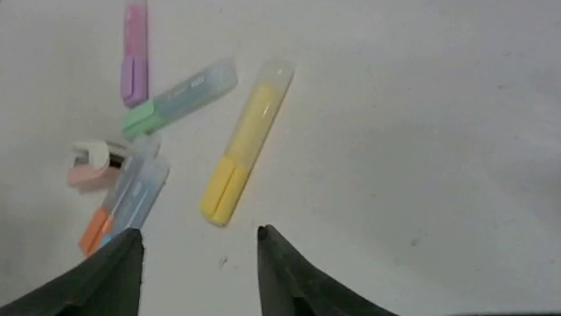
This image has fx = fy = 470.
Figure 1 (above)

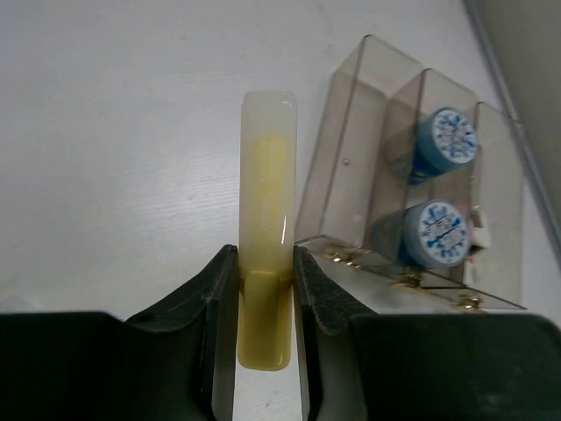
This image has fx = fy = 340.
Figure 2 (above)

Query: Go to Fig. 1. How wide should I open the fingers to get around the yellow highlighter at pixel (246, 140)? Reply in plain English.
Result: The yellow highlighter at pixel (246, 140) measures 1 inch across.
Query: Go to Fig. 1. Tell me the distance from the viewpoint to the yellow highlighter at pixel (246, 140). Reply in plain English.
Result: The distance between the camera and the yellow highlighter at pixel (246, 140) comes out to 12 inches.
